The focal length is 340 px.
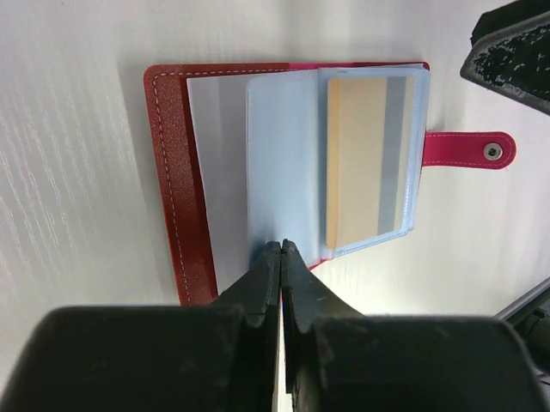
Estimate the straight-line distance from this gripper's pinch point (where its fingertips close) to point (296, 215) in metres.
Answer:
0.018

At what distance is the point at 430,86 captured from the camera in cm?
20.2

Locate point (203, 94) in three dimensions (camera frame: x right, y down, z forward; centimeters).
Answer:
(-2.9, -4.3, 12.7)

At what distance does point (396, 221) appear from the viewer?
7.81 inches

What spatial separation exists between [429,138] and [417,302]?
0.438ft

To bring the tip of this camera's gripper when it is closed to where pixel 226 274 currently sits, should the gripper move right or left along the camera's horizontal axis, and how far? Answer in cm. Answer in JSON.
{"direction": "left", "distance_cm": 2.5}

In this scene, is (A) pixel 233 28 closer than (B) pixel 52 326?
No

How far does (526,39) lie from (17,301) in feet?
0.615

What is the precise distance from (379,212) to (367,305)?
7.8 centimetres

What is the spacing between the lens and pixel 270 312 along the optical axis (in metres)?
0.073

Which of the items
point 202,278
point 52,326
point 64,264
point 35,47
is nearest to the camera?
point 52,326

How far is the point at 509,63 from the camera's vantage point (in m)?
0.105

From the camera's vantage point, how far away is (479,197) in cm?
27.2

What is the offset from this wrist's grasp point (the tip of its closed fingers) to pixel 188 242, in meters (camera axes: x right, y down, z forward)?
(-0.039, -0.004, -0.010)

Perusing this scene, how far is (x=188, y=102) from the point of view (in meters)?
0.125

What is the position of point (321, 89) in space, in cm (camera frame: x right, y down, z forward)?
(1.9, -5.2, 14.9)

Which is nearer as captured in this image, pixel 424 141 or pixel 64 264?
pixel 64 264

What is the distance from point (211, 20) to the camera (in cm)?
12.6

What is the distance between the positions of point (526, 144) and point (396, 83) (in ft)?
0.647

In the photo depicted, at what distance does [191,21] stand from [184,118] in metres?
0.035

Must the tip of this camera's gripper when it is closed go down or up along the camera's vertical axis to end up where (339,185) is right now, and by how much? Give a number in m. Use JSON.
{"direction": "up", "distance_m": 0.030}

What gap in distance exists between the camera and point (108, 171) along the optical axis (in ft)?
0.398

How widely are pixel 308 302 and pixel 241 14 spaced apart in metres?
0.113

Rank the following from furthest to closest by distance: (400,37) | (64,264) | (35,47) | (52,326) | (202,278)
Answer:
(400,37)
(202,278)
(64,264)
(35,47)
(52,326)

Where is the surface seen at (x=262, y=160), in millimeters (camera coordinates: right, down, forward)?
(-7, -19, 137)

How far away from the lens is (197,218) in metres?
0.139
